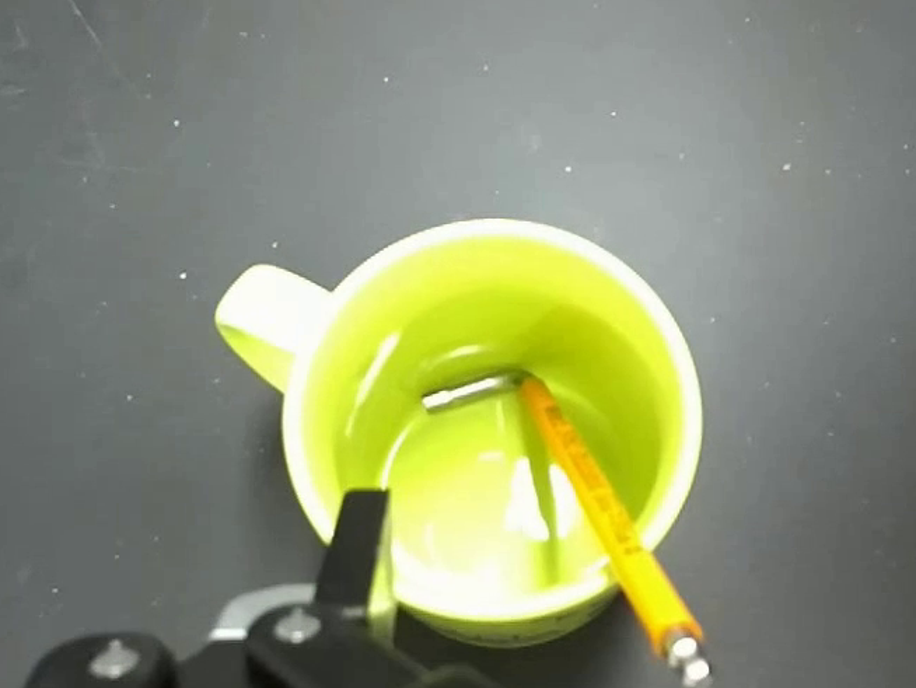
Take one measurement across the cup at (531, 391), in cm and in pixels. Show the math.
True size: about 8.4 cm
Edge pixels: (300, 500), (676, 324)
Size in pixels = sqrt((676 - 300)^2 + (500 - 324)^2) = 415 px
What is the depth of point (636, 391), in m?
0.244
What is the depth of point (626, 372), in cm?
24.5
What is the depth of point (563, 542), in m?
0.294
